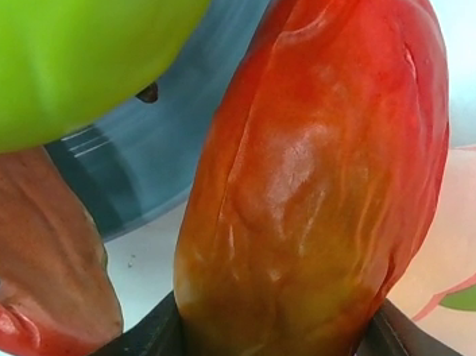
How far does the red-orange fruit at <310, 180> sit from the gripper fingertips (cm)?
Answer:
5.8cm away.
